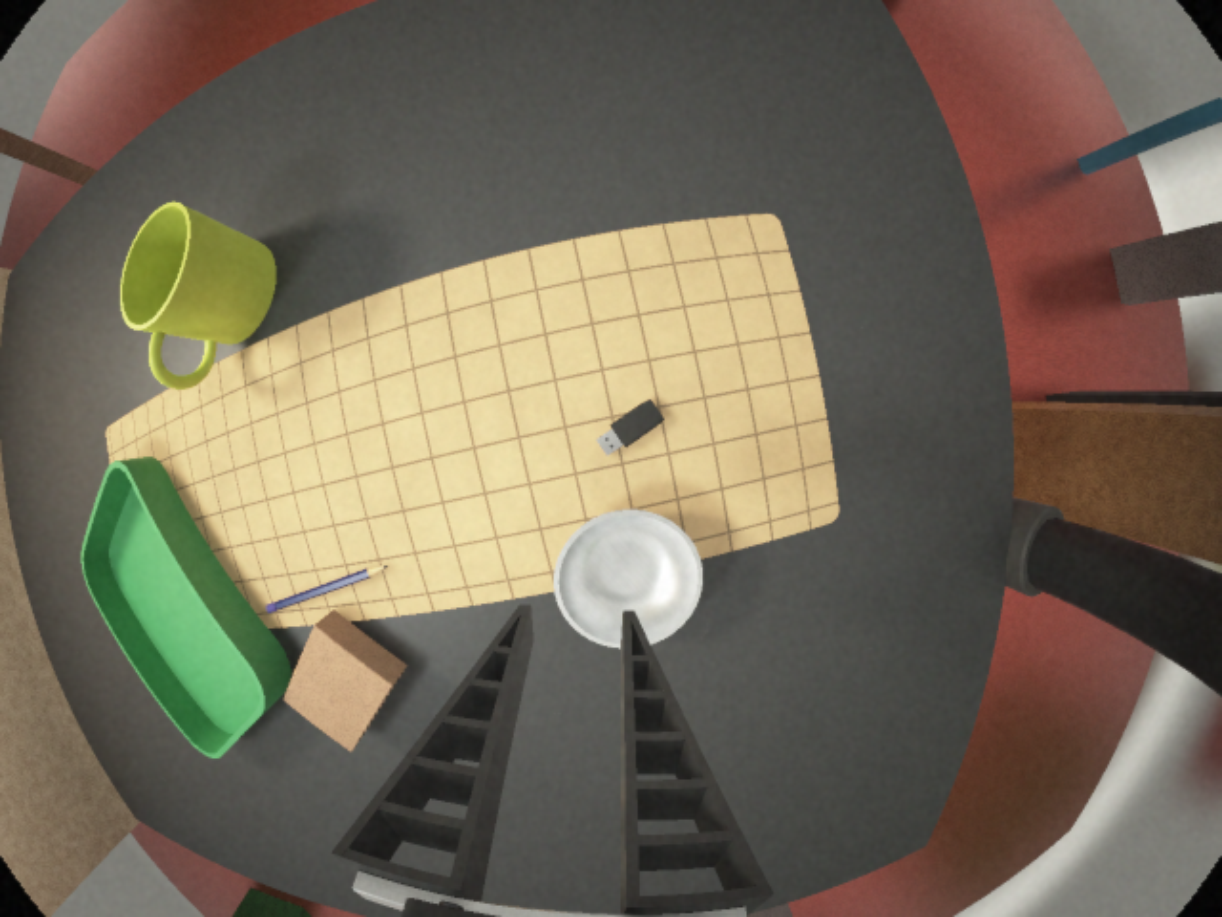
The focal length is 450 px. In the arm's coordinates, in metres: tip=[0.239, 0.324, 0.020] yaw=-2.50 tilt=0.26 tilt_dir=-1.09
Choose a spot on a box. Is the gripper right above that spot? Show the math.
Box: at (342, 679)
Spot straight below the gripper: (582, 544)
Error right in the image ≈ -0.169 m
Error up in the image ≈ -0.110 m
Image right, in the arm's axes = (cos(yaw), sin(yaw)) = (cos(-2.50), sin(-2.50)) = (-0.801, -0.598)
Image up, in the arm's axes = (-sin(yaw), cos(yaw)) = (0.598, -0.801)
Move = error right × image right + error up × image up = -0.169 × (-0.801, -0.598) + (-0.110) × (0.598, -0.801) = (0.070, 0.189) m
Goal = tip + move = (0.239, 0.324) + (0.070, 0.189) = (0.309, 0.513) m
Distance to move = √(0.070² + 0.189²) = 0.202 m
Lined up (within 0.02 m)? 0.202 ≥ 0.02, so no
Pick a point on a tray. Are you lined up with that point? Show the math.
Tray: at (170, 612)
Spot straight below the gripper: (582, 544)
Error right in the image ≈ -0.405 m
Error up in the image ≈ -0.114 m
Image right, in the arm's axes = (cos(yaw), sin(yaw)) = (cos(-2.50), sin(-2.50)) = (-0.801, -0.598)
Image up, in the arm's axes = (-sin(yaw), cos(yaw)) = (0.598, -0.801)
Move = error right × image right + error up × image up = -0.405 × (-0.801, -0.598) + (-0.114) × (0.598, -0.801) = (0.256, 0.334) m
Goal = tip + move = (0.239, 0.324) + (0.256, 0.334) = (0.495, 0.658) m
Distance to move = √(0.256² + 0.334²) = 0.421 m
Lined up (within 0.02 m)? 0.421 ≥ 0.02, so no
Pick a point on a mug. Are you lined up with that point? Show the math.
Mug: at (205, 289)
Spot straight below the gripper: (582, 544)
Error right in the image ≈ -0.245 m
Error up in the image ≈ 0.153 m
Image right, in the arm's axes = (cos(yaw), sin(yaw)) = (cos(-2.50), sin(-2.50)) = (-0.801, -0.598)
Image up, in the arm's axes = (-sin(yaw), cos(yaw)) = (0.598, -0.801)
Move = error right × image right + error up × image up = -0.245 × (-0.801, -0.598) + 0.153 × (0.598, -0.801) = (0.288, 0.024) m
Goal = tip + move = (0.239, 0.324) + (0.288, 0.024) = (0.527, 0.348) m
Distance to move = √(0.288² + 0.024²) = 0.289 m
Lined up (within 0.02 m)? 0.289 ≥ 0.02, so no
